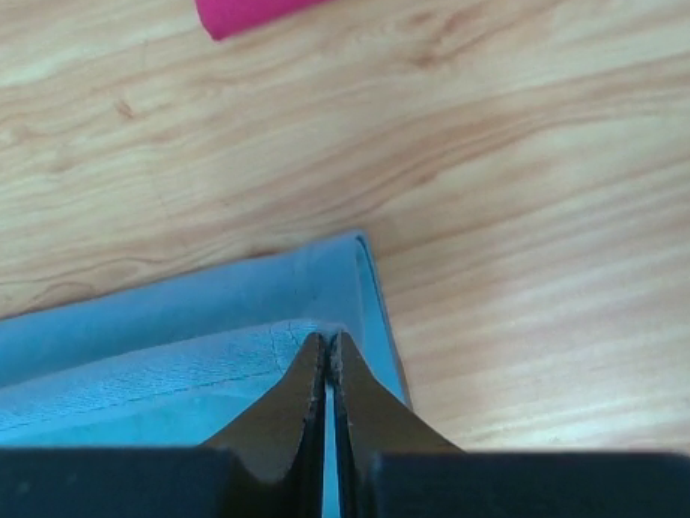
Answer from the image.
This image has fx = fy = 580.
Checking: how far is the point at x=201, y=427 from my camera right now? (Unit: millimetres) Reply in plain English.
Measured from the camera, the point at x=201, y=427 is 236 mm away.
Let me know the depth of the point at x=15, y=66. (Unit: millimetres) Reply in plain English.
The z-distance from the camera to the point at x=15, y=66 is 250 mm.
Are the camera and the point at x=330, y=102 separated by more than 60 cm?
nope
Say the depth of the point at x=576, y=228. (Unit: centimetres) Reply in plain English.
The distance from the camera to the point at x=576, y=228 is 21 cm.
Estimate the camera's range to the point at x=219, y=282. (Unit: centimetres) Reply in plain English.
Measured from the camera, the point at x=219, y=282 is 23 cm away.
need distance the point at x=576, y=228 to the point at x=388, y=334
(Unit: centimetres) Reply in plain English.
Measured in 3D, the distance from the point at x=576, y=228 to the point at x=388, y=334 is 8 cm.
